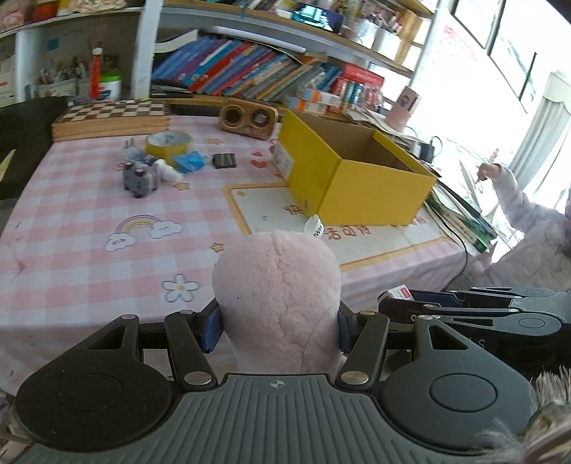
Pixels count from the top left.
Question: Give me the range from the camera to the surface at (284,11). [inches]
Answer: 21.7 in, roughly.

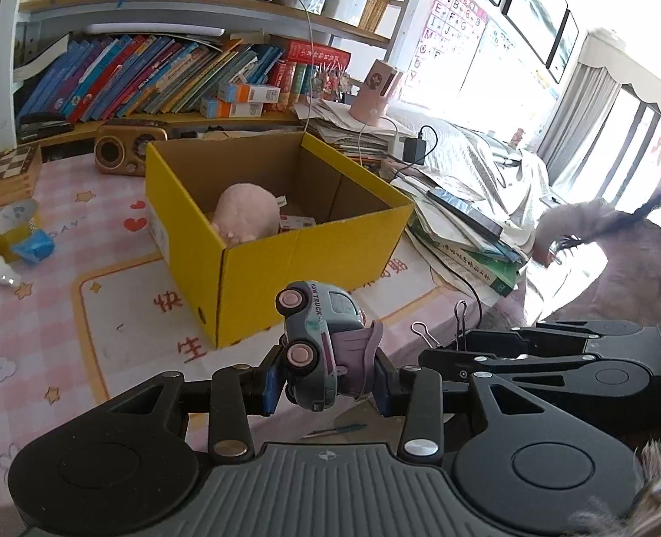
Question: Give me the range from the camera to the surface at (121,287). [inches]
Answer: 11.4 in, roughly.

